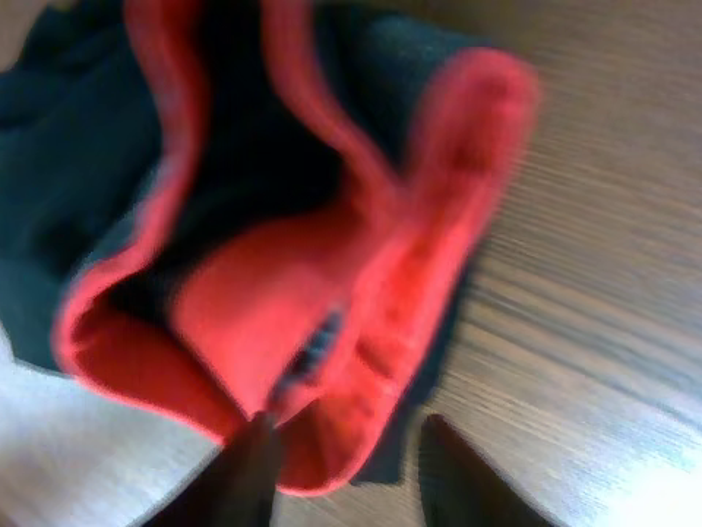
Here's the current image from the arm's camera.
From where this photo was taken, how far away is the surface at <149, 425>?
0.279 metres.
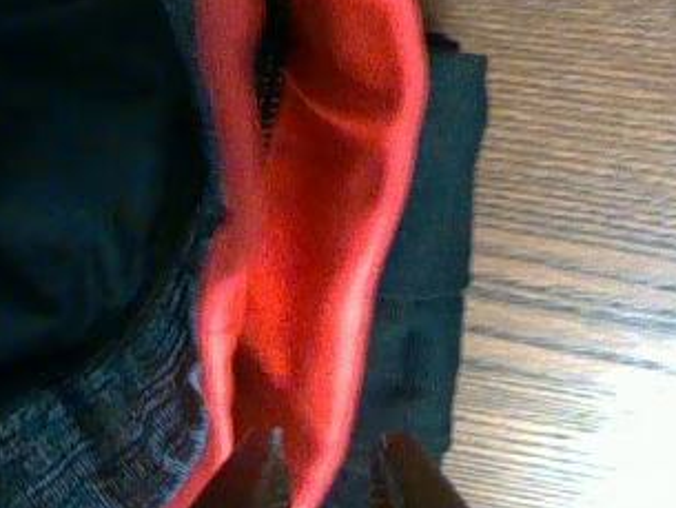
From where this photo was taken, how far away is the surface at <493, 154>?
0.175 metres.
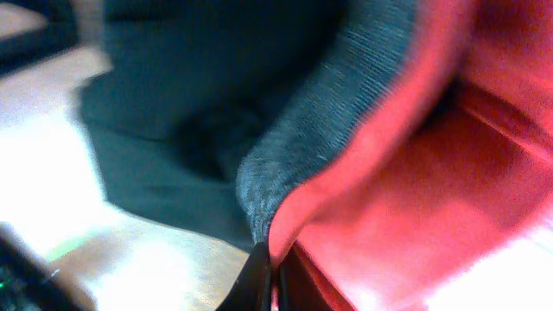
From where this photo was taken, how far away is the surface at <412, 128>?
0.142 metres.
